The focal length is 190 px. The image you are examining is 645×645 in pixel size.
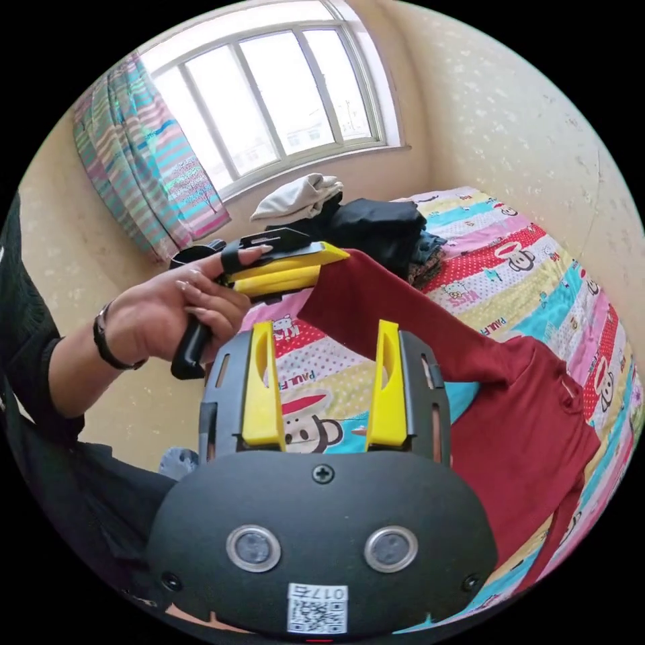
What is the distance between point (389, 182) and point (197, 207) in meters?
1.338

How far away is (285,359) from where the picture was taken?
49.7cm

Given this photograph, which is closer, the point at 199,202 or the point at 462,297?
the point at 462,297

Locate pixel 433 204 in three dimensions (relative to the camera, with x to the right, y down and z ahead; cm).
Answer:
(60.1, -67.5, 78.5)

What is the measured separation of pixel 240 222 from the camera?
3.699 ft

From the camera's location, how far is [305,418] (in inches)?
15.54

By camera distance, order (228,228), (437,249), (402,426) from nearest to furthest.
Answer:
(402,426) < (437,249) < (228,228)

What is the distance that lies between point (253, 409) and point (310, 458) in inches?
1.22

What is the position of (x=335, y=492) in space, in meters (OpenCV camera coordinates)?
(0.003, 0.043, 0.039)

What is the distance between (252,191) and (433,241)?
115.2 centimetres

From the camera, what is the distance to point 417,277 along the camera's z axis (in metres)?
0.514

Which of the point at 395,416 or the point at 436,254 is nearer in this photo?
the point at 395,416

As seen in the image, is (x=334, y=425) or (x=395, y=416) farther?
(x=334, y=425)

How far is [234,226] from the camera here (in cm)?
113.4

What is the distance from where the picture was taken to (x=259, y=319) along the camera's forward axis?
606 millimetres

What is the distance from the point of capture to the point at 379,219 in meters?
0.463

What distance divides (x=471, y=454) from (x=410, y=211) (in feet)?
2.161

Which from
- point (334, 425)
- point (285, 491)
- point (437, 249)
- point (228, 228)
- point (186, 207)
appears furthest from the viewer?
point (228, 228)

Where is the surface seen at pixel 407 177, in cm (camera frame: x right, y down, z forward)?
(64.5, -115.5, 107.5)

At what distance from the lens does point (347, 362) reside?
45.7cm

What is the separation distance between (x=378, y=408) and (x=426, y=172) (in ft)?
5.839

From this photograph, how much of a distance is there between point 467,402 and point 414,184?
157.0 centimetres

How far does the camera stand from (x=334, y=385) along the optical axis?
1.412ft
